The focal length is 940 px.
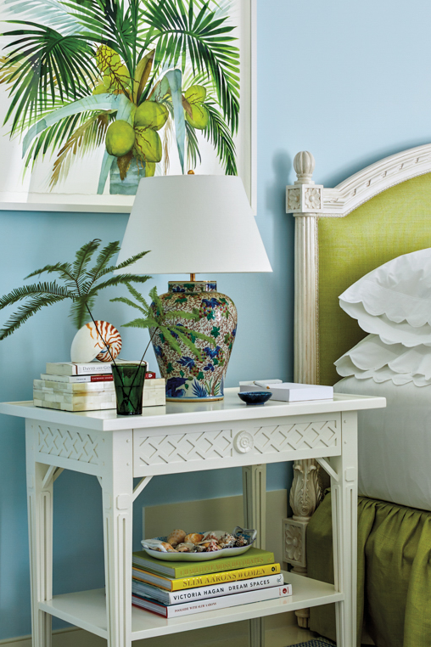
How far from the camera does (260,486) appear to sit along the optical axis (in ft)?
8.88

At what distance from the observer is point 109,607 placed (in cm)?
207

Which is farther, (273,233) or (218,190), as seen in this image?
(273,233)

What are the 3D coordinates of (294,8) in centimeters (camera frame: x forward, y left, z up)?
(291, -25, 99)

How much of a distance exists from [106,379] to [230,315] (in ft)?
1.28

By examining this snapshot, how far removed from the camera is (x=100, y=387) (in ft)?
7.17

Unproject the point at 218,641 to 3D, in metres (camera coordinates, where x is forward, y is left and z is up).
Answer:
(2.77, -0.01, -0.91)

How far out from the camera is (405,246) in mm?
3021

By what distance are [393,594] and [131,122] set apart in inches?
58.6

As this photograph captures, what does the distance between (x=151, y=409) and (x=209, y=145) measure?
0.93 meters

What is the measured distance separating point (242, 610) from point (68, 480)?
615mm

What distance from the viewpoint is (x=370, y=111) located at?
3.06 m

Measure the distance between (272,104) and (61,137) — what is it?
0.70 metres

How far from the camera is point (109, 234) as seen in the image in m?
2.64

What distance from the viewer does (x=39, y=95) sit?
98.9 inches

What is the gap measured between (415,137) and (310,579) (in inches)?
59.3

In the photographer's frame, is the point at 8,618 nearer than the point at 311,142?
Yes

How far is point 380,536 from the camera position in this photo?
2642 millimetres

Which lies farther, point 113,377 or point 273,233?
point 273,233

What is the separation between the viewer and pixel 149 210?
2.32m

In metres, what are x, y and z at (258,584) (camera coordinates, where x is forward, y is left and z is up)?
(2.31, -0.10, -0.63)
